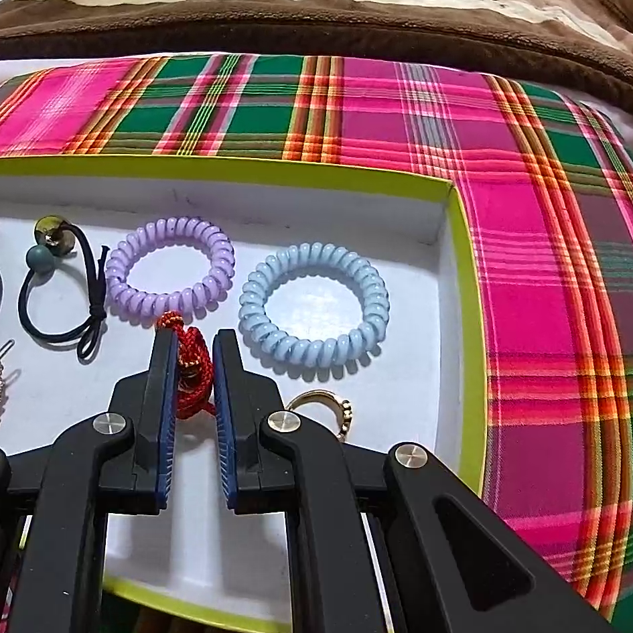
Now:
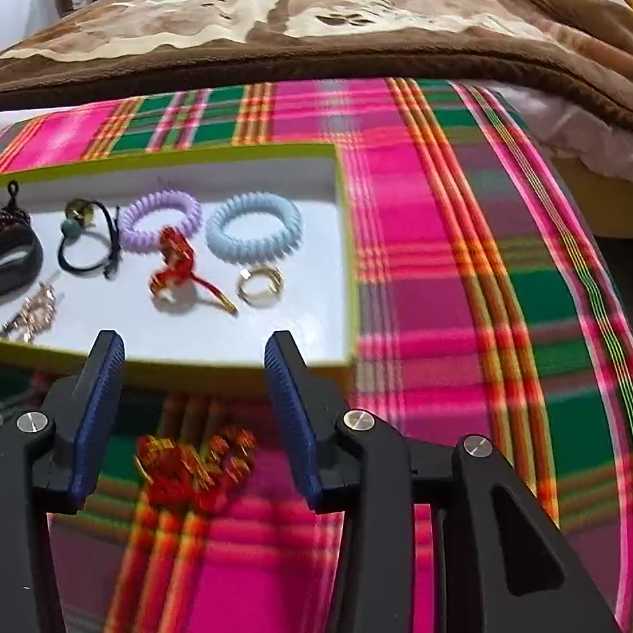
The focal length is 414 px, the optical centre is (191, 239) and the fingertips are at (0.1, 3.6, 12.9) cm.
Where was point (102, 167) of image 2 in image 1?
[100, 168]
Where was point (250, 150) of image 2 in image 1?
[324, 172]
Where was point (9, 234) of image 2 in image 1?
out of view
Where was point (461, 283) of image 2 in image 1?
[582, 437]
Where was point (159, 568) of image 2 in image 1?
out of view
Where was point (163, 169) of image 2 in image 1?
[185, 181]
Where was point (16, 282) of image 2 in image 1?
out of view
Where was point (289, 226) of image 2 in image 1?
[371, 319]
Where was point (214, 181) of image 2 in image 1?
[259, 211]
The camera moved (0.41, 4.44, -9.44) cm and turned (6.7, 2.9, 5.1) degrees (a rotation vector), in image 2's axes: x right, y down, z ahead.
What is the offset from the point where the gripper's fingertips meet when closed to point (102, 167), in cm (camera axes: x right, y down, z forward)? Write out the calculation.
Match in image 1: (100, 168)
Lens distortion: small
Corrected for the turn = (100, 168) rotated by (-6.7, -2.9, -5.1) degrees = (75, 226)
Disparity in y = 226 - 167 = 59 px
Pixels from centre = 226 - 239 = -13 px
Depth = (focal length * move down - pixels from centre * move ahead) / disparity = (414 * 4.44 - (-13) * (-9.44)) / 59 = (1838.16 - 122.72) / 59 = 1715.44 / 59 = 29.1 cm
Right of the camera ~ -6.5 cm
Down from the camera ~ -5.2 cm
Offset = (right, down, depth) - fingertips = (-6.5, -5.2, 29.1) - (0.1, 3.6, 12.9) = (-6.6, -8.8, 16.2) cm
Would the fingertips close on that exact spot? no
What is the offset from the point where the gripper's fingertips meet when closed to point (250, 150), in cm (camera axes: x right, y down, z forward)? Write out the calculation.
Match in image 1: (324, 172)
Lens distortion: small
Corrected for the turn = (324, 172) rotated by (-6.7, -2.9, -5.1) degrees = (295, 211)
Disparity in y = 211 - 150 = 61 px
Pixels from centre = 211 - 239 = -28 px
Depth = (focal length * move down - pixels from centre * move ahead) / disparity = (414 * 4.44 - (-28) * (-9.44)) / 61 = (1838.16 - 264.32) / 61 = 1573.84 / 61 = 25.8 cm
Right of the camera ~ 3.8 cm
Down from the camera ~ -5.7 cm
Offset = (right, down, depth) - fingertips = (3.8, -5.7, 25.8) - (0.1, 3.6, 12.9) = (3.7, -9.3, 12.9) cm
Would the fingertips close on that exact spot? no
